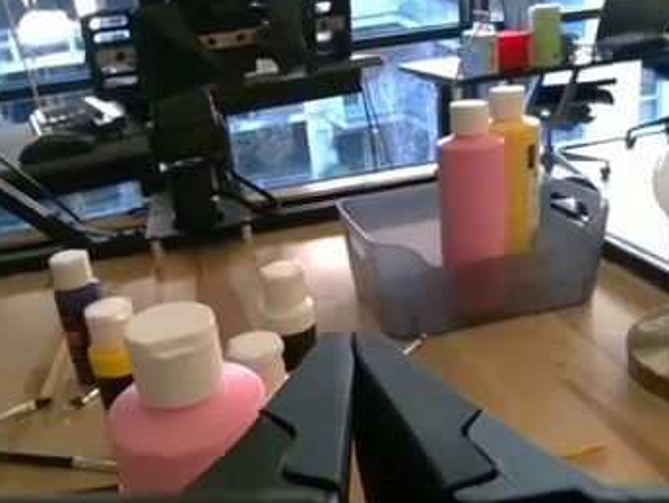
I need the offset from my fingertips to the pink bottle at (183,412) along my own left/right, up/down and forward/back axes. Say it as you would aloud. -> Forty-five millimetres to the left; fifty-three millimetres down; fifty-nine millimetres forward.
